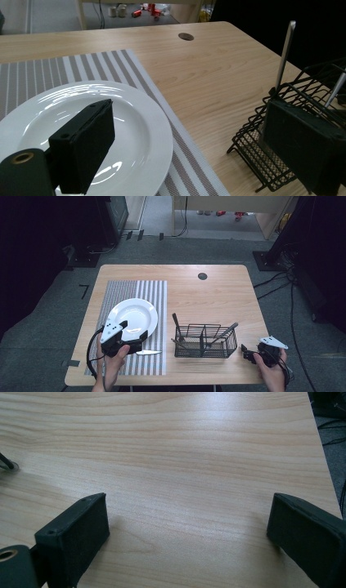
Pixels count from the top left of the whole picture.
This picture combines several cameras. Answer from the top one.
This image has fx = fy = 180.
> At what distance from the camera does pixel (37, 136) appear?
~22.2 cm
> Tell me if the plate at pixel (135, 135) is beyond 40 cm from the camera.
no
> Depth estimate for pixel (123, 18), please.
~210.1 cm
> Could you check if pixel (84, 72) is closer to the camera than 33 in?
yes
